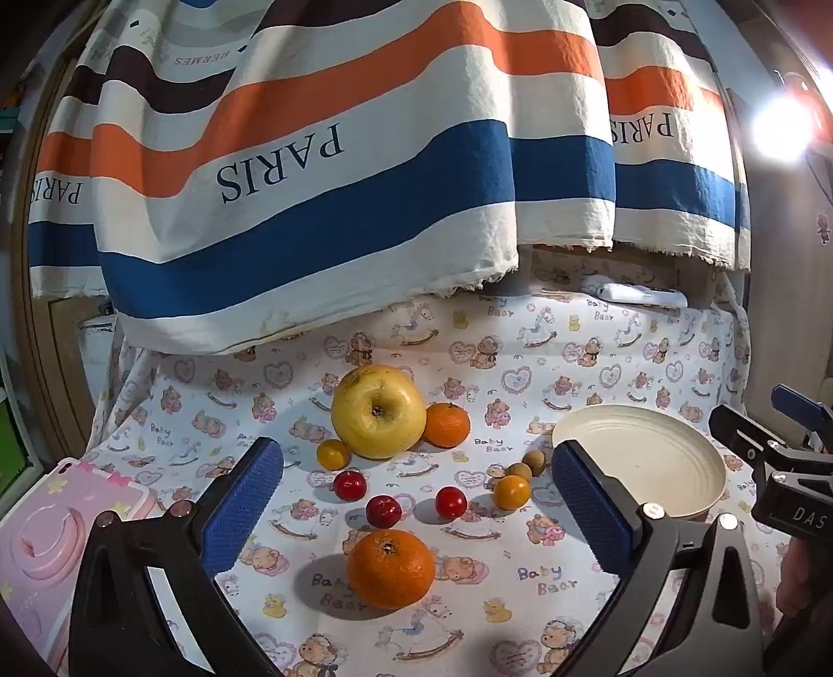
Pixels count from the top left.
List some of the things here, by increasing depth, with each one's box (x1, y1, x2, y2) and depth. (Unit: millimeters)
red cherry tomato: [365, 495, 402, 529]; 205 mm
red cherry tomato: [435, 486, 468, 520]; 213 mm
yellow cherry tomato: [493, 475, 531, 510]; 217 mm
red cherry tomato: [332, 470, 367, 502]; 232 mm
small brown longan: [506, 462, 533, 482]; 244 mm
beige plate: [552, 405, 726, 518]; 246 mm
small brown longan: [523, 450, 546, 477]; 255 mm
yellow cherry tomato: [316, 440, 351, 471]; 265 mm
yellow apple: [331, 364, 426, 459]; 269 mm
white power strip: [596, 282, 688, 308]; 324 mm

